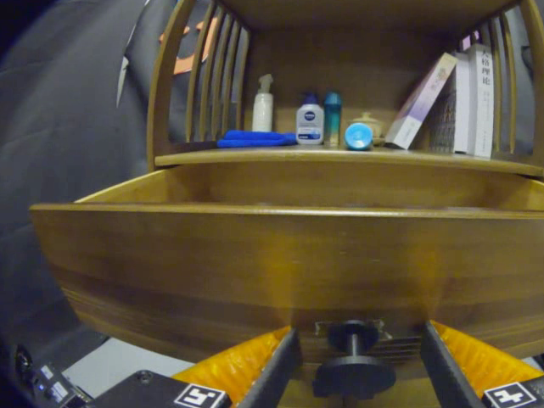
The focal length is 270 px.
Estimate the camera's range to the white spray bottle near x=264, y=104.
The camera is 23.3 inches from the white spray bottle near x=264, y=104.
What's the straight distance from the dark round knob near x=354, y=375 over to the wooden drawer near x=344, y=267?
Best guess: 2.4 inches.
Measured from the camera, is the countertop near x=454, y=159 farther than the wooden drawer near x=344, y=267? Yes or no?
yes
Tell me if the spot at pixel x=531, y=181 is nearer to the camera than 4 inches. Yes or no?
no
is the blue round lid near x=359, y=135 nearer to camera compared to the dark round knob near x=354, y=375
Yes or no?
no
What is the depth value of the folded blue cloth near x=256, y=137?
Close to 20.2 inches.
